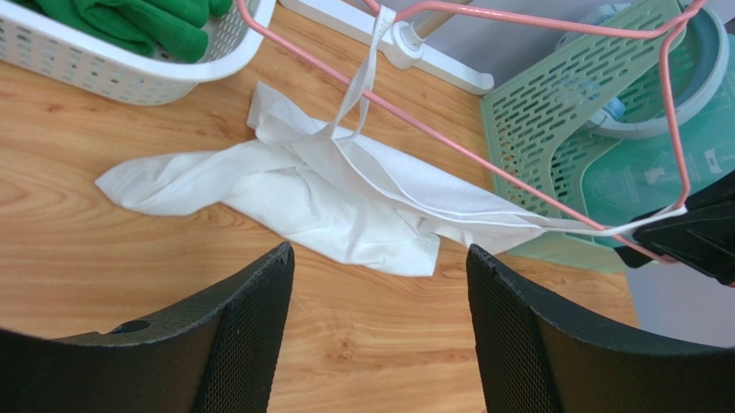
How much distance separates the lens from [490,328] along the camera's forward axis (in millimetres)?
113

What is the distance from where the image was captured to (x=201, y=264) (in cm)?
30.8

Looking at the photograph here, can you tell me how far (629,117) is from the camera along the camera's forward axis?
0.51 metres

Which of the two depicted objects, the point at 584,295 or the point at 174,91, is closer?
the point at 174,91

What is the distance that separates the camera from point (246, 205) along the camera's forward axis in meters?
0.33

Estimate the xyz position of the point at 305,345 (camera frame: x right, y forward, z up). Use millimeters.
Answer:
(-51, 336, -116)

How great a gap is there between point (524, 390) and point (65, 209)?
0.968 feet

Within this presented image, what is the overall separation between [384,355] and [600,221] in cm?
39.9

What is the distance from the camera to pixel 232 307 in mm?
90

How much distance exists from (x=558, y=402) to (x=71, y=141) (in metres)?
0.33

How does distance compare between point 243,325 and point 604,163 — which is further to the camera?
point 604,163

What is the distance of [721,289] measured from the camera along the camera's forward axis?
2.257 ft

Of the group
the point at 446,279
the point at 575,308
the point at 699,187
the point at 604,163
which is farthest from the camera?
the point at 604,163

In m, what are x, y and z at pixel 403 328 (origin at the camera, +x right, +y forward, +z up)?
(0.037, 0.405, -0.123)

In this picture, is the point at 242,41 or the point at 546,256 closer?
the point at 242,41

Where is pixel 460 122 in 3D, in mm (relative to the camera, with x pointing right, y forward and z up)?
(138, 591, 124)

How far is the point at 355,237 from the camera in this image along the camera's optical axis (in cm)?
37.6

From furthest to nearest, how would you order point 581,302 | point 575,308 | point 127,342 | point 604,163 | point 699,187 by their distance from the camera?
point 581,302
point 604,163
point 699,187
point 575,308
point 127,342

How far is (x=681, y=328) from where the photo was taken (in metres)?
0.72

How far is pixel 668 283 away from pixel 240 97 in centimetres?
82.2

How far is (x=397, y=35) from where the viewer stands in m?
0.51

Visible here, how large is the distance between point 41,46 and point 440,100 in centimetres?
45.2

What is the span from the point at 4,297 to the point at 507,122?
57.5cm
